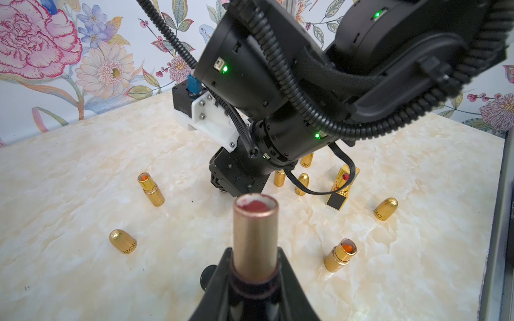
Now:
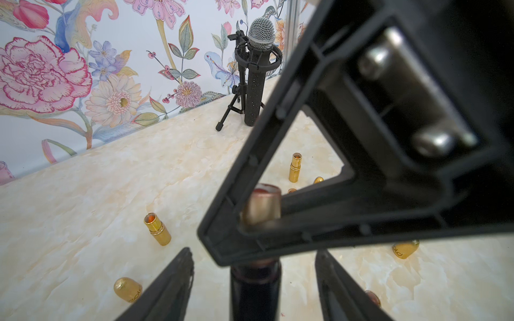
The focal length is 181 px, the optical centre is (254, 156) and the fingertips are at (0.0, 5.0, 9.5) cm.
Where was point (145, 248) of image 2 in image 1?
[139, 208]
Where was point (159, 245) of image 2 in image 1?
[153, 205]
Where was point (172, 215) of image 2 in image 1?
[166, 180]
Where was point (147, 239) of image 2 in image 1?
[141, 200]
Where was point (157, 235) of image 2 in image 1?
[151, 195]
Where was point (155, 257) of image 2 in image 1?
[149, 216]
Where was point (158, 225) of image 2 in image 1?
[152, 185]
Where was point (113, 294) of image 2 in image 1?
[109, 245]
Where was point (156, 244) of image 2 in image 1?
[150, 204]
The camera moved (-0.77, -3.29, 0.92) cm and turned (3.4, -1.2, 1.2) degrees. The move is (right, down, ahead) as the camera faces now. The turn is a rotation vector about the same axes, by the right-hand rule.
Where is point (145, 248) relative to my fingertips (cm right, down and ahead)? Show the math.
Same point in image 1: (139, 208)
Lens distortion: small, but non-square pixels can throw off triangulation
Depth ≈ 27.3 cm
Right of the camera ≈ -16.5 cm
Down from the camera ≈ 13.1 cm
From the fingertips = (right, down, depth) - fingertips = (-16.5, 13.1, 27.3) - (0.0, 5.0, 9.5) = (-16.5, 8.1, 17.8) cm
Between the fingers? no
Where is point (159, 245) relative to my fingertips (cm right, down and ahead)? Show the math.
Same point in image 1: (153, 205)
Lens distortion: small, but non-square pixels can throw off triangulation
Depth ≈ 27.6 cm
Right of the camera ≈ -14.5 cm
Down from the camera ≈ 12.8 cm
From the fingertips = (right, down, depth) - fingertips = (-14.5, 12.8, 27.6) - (0.0, 5.0, 9.5) = (-14.5, 7.8, 18.1) cm
Between the fingers? no
